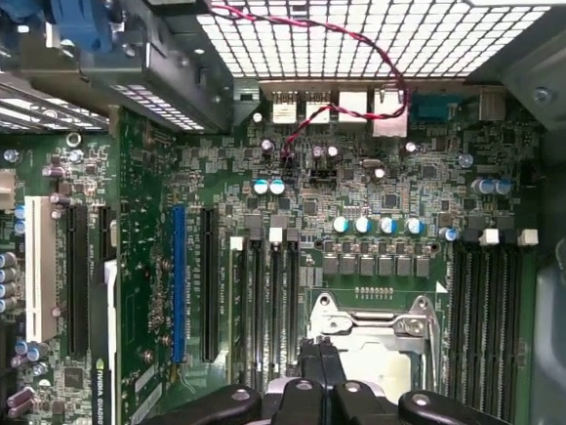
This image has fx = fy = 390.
Query: Of point 142,406 and point 114,32, which is a longer way from the camera? Use a full sentence.
Result: Of point 142,406 and point 114,32, the one with the larger depth is point 142,406.
Query: Guess how far the green motherboard @ 368,187 is from the lens. I need it in millimetres. Use a full sentence.
Result: The camera is separated from the green motherboard @ 368,187 by 220 millimeters.
Query: How far is the green motherboard @ 368,187 located from point 75,168 (millimetres)? Use a full sentence.
Result: Taking depth into account, the green motherboard @ 368,187 and point 75,168 are 175 millimeters apart.
Query: Work out how far point 80,12 is from the camera's viewpoint. I need it in millimetres. Tell me briefly.
Result: The photo places point 80,12 at a depth of 105 millimeters.
Query: Using depth, how far is point 142,406 from point 293,408 (millimetres)? Use a full sentence.
Result: Point 293,408 lies at a distance from point 142,406 of about 114 millimeters.
Query: Next: point 293,408 or point 75,168, which is closer to the camera? Use a full sentence.
Result: Weighing point 293,408 against point 75,168 for camera distance, the nearer is point 293,408.
Query: Tell me the distance from the camera to point 216,382. I need it in millimetres. Tell me briefly.
Result: In camera coordinates, point 216,382 has a depth of 230 millimeters.
